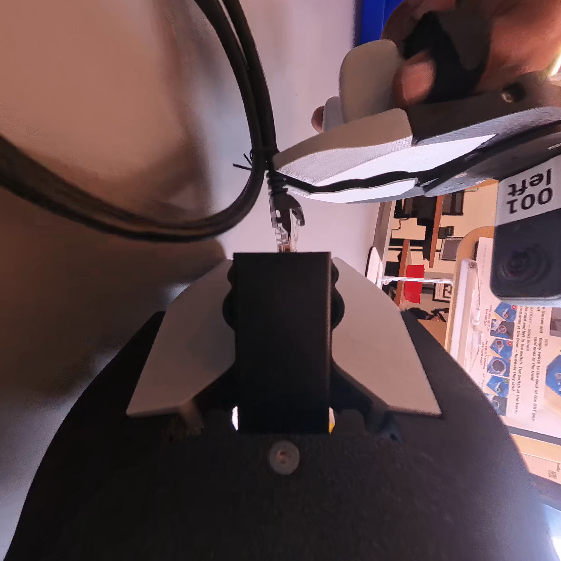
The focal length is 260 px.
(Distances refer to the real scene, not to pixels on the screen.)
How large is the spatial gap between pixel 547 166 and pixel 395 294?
5.278 ft

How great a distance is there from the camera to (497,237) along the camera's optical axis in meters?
0.161

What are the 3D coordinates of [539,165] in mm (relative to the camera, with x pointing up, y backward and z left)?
(66, -143, -148)

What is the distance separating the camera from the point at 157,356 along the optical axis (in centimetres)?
7.6

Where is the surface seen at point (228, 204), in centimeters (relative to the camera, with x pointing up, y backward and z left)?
(4.2, -14.1, 2.9)

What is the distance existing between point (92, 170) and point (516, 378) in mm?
549

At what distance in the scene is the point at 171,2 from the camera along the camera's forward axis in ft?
0.329

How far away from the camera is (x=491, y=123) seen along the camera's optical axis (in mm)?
95

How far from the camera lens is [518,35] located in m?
0.100

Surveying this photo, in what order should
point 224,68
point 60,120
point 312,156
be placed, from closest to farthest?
point 60,120
point 312,156
point 224,68

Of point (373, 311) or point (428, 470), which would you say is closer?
point (428, 470)

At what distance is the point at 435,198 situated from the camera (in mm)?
1684

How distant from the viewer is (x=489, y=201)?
366.4 cm

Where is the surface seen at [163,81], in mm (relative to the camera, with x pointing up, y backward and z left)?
(79, -101, 47)

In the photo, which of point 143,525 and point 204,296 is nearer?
point 143,525

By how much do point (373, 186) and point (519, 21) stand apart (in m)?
0.079

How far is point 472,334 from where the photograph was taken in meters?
0.402

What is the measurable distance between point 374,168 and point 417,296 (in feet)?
6.112

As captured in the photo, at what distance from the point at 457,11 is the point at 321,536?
0.166 m

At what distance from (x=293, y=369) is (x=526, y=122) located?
0.435 ft

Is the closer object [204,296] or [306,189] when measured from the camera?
[204,296]

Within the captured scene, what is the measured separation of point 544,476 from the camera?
182.8 centimetres

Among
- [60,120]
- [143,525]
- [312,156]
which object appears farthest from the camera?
[312,156]
